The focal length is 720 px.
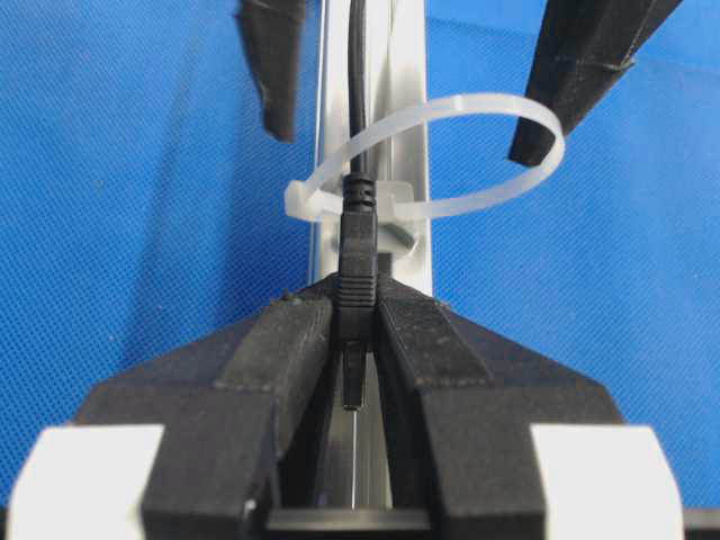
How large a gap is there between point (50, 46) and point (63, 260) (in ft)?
0.235

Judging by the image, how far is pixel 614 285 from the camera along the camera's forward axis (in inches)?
8.49

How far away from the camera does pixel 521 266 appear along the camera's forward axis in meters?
0.213

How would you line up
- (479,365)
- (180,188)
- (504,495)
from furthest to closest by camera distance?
(180,188) → (479,365) → (504,495)

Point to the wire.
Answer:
[357, 69]

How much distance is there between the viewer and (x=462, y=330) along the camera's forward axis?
0.328ft

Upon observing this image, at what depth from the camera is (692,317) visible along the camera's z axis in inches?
8.49

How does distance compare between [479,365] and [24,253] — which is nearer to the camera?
[479,365]

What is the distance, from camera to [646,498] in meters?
0.061

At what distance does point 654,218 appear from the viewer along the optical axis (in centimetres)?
22.9

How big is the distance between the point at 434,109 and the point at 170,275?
0.301 ft

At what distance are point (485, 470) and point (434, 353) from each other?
0.025m

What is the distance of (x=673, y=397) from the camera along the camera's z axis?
0.203m

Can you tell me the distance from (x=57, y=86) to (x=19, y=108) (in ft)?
0.042

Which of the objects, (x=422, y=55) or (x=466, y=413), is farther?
(x=422, y=55)

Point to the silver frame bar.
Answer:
(405, 90)

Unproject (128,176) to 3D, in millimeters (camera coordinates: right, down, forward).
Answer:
(-62, -25, 202)

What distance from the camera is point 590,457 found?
64 millimetres

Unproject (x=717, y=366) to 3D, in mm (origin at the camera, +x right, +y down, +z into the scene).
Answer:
(109, 30, 210)
